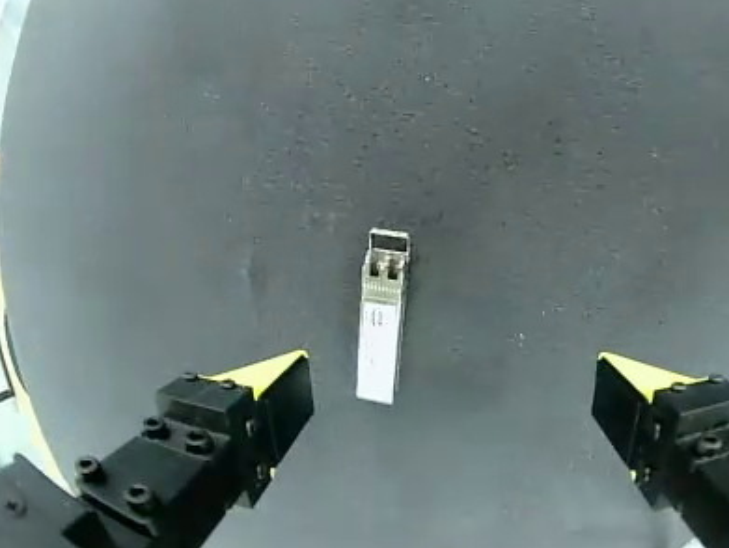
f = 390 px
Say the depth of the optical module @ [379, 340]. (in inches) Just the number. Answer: 5.3
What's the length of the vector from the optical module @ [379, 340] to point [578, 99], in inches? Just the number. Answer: 4.2
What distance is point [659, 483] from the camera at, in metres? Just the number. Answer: 0.057
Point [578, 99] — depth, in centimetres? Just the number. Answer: 10.4
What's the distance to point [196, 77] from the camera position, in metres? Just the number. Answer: 0.147
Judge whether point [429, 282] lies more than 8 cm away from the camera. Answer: Yes
